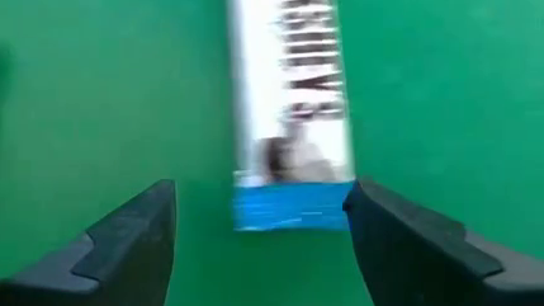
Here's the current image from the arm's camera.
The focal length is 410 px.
the spot at column 507, row 6 depth (from camera) - 13.1 cm
the spot at column 90, row 66 depth (from camera) - 12.5 cm
the spot at column 6, row 276 depth (from camera) - 12.0 cm
the spot at column 332, row 210 depth (from camera) - 12.2 cm
the spot at column 25, row 188 depth (from camera) - 12.2 cm
the spot at column 341, row 27 depth (from camera) - 12.8 cm
the spot at column 200, row 140 depth estimate - 12.5 cm
